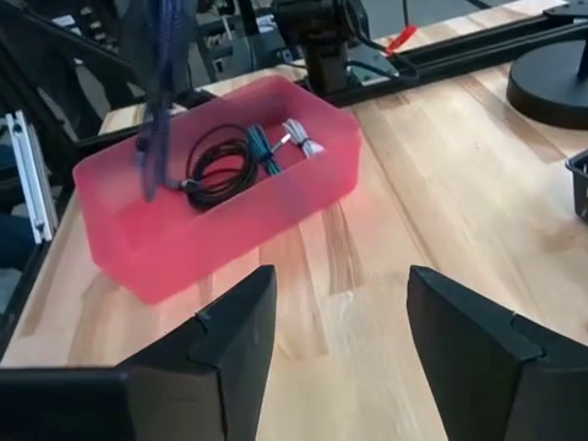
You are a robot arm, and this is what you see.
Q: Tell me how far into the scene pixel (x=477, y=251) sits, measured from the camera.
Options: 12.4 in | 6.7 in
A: 12.4 in
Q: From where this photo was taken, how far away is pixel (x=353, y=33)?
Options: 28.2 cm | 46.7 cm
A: 46.7 cm
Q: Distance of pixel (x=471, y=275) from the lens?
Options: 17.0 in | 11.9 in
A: 11.9 in
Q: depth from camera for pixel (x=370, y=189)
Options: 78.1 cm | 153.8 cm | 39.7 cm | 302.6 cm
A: 39.7 cm
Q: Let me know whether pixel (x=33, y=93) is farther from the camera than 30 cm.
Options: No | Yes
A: Yes
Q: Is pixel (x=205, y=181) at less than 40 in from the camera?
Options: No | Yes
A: Yes
